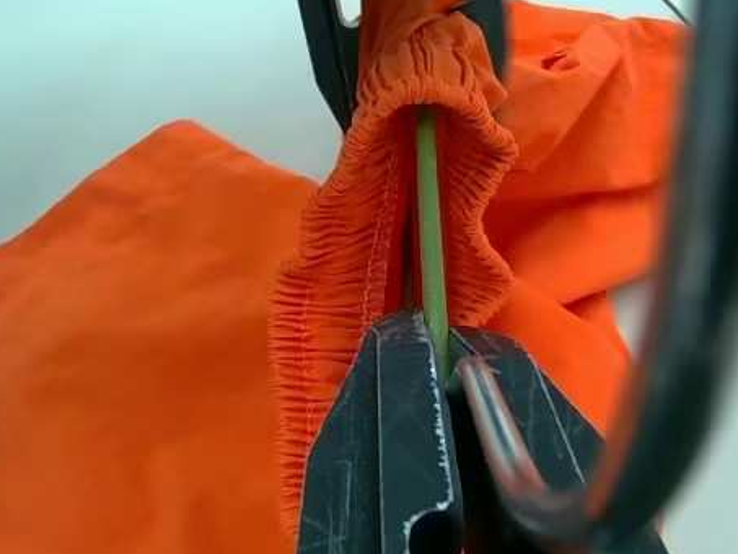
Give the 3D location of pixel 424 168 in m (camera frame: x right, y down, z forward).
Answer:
(0.010, -0.018, 0.110)

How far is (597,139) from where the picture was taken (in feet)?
0.805

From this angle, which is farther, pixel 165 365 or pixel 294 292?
pixel 165 365

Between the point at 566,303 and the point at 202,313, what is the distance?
0.134 m

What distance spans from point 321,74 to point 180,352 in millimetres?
115

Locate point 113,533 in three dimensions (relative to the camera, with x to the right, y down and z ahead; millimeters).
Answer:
(-79, 79, 197)

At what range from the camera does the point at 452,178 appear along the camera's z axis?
117 millimetres

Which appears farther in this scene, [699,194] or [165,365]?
[165,365]

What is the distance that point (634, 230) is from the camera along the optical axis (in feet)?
0.797

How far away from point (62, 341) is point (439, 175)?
18.7 cm

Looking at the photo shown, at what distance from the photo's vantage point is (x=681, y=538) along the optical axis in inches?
7.99

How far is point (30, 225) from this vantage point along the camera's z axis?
27.6 cm

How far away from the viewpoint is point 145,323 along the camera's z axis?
24.7 centimetres

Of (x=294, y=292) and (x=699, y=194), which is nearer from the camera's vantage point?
(x=699, y=194)

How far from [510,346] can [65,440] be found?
189 millimetres

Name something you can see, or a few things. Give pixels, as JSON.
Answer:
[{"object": "thin green wire hanger", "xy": [430, 220]}]

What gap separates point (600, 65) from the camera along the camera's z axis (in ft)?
0.808

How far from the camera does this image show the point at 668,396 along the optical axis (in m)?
0.069
